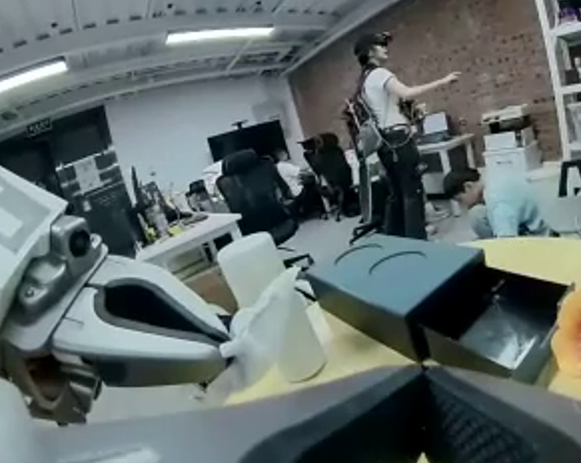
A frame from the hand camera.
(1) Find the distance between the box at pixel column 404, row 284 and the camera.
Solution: About 33 cm.
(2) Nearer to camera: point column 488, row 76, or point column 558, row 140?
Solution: Point column 558, row 140.
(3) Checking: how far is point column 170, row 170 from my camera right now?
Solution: About 493 cm.
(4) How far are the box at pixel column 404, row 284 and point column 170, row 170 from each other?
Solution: About 511 cm.
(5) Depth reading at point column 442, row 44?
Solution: About 263 cm.
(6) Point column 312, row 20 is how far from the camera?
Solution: About 379 cm.
